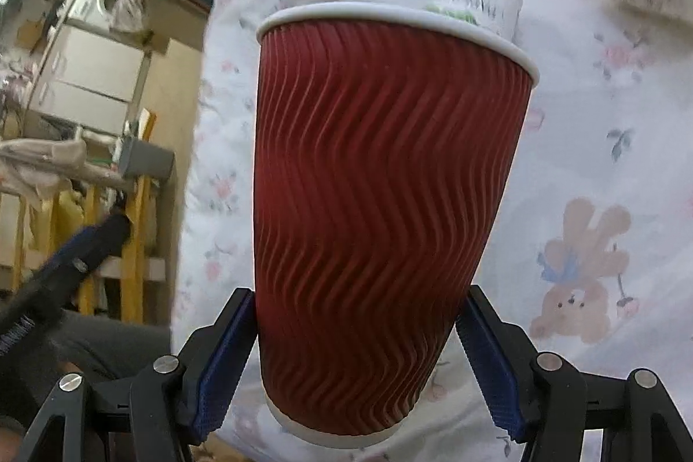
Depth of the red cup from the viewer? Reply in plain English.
It's about 0.078 m away.

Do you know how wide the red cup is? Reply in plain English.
Maybe 0.066 m.

